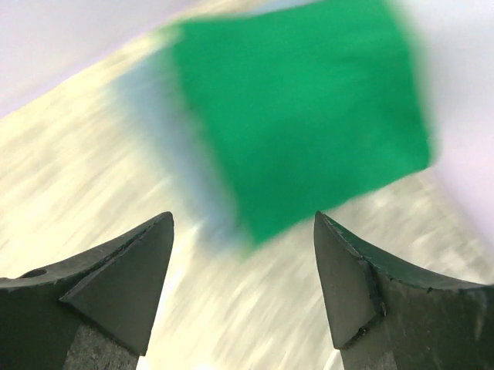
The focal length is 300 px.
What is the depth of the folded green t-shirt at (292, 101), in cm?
30.5
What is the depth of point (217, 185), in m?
0.29
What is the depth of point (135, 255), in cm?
10.4
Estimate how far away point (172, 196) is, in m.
0.30
